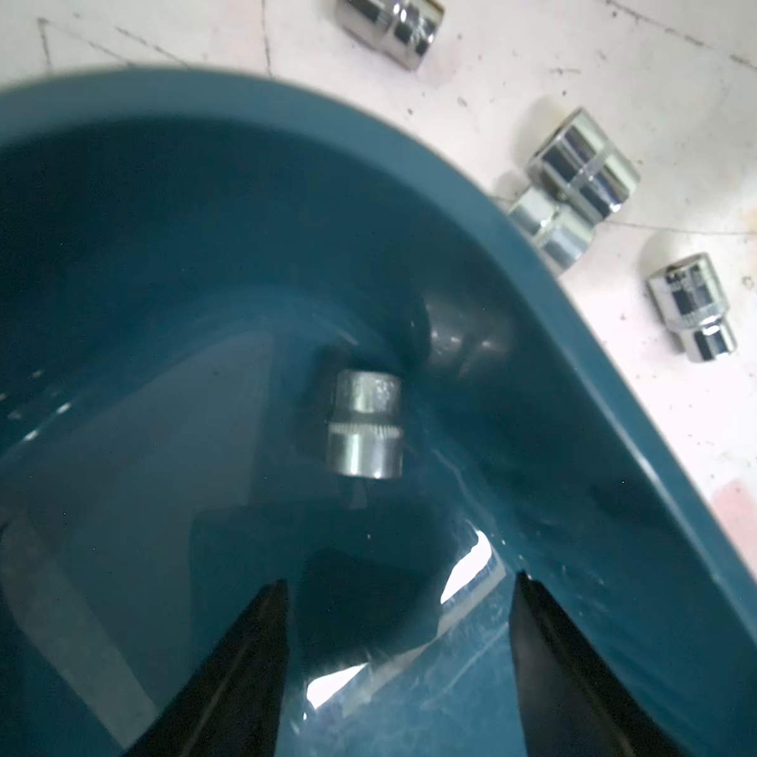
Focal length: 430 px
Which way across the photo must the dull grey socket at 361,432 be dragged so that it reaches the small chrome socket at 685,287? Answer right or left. Right
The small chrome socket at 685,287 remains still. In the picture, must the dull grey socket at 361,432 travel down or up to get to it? Up
